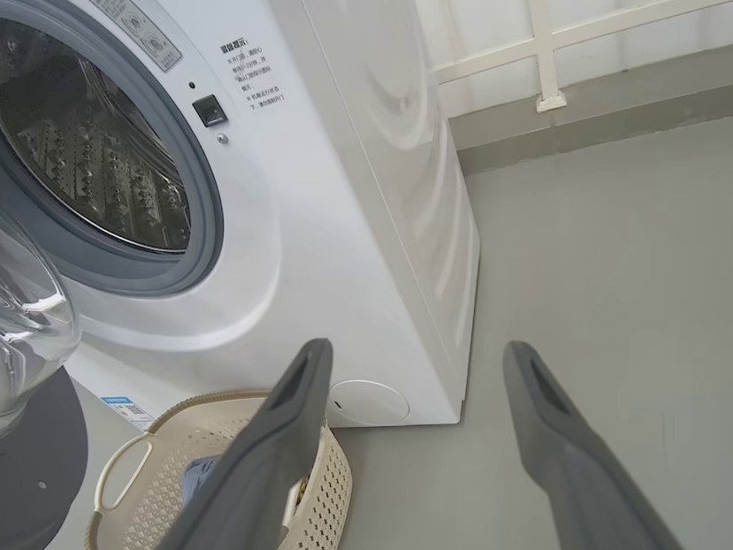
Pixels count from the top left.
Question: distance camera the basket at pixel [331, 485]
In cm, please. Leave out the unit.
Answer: 48.5

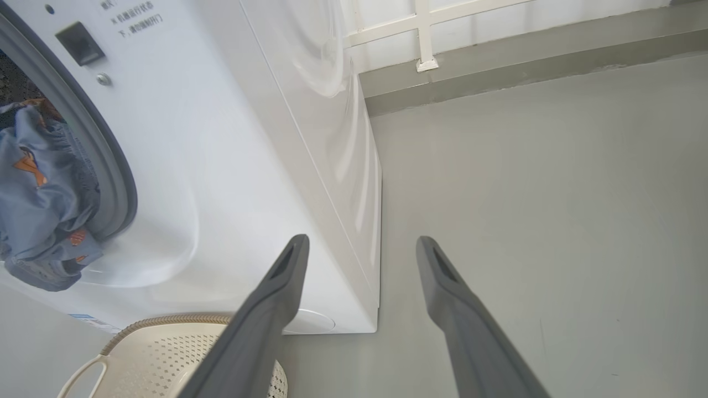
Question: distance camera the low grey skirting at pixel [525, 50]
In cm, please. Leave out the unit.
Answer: 84.6

